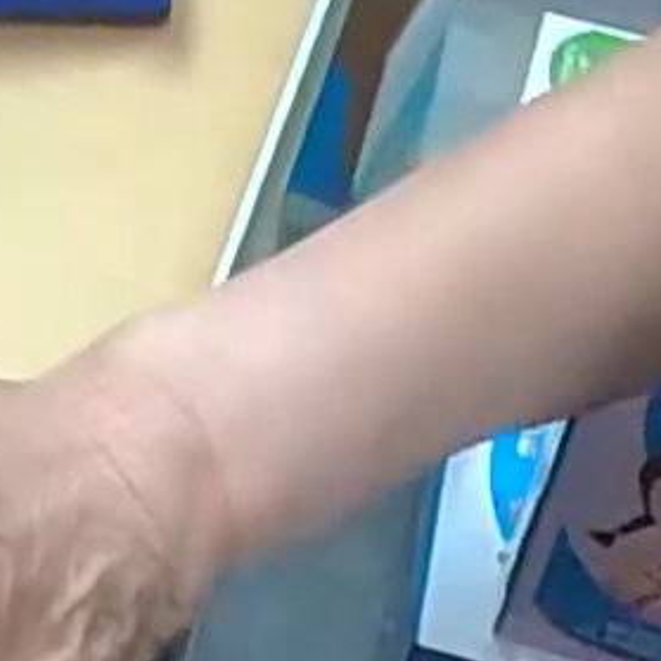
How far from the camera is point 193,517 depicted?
309mm

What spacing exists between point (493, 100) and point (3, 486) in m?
1.245

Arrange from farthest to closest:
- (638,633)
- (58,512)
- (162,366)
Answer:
(638,633), (162,366), (58,512)

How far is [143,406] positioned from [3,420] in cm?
3.3

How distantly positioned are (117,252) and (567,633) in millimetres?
434

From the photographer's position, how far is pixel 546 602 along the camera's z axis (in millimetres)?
820

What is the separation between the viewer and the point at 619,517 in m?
0.745

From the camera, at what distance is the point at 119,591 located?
290mm

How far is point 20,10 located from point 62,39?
0.018 meters

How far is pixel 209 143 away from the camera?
0.501 m

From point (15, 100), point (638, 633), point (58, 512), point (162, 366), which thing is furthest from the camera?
point (638, 633)

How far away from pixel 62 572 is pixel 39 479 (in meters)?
0.021

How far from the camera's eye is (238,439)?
32.0 centimetres

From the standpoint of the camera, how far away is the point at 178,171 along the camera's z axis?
1.636 ft

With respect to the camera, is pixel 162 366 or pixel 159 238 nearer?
pixel 162 366

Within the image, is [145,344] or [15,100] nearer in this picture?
[145,344]

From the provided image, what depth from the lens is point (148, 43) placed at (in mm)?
508

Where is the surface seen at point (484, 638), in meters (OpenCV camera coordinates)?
(0.086, 0.173, 0.842)

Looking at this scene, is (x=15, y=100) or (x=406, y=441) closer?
(x=406, y=441)

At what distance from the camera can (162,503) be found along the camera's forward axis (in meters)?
0.305

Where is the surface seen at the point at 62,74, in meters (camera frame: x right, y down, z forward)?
(-0.093, -0.088, 0.494)

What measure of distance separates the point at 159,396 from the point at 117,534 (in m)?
0.037

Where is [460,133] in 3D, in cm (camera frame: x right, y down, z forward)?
(13.3, -20.1, 148.0)
